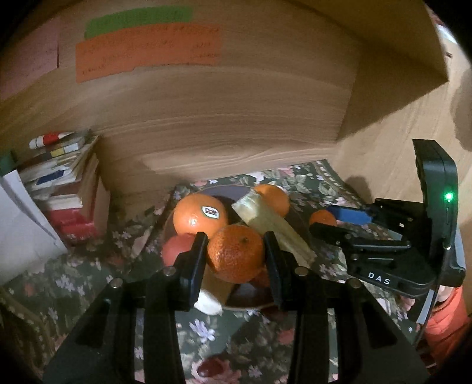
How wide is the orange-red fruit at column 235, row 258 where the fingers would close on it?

About 3.3 cm

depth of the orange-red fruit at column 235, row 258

About 9.5 cm

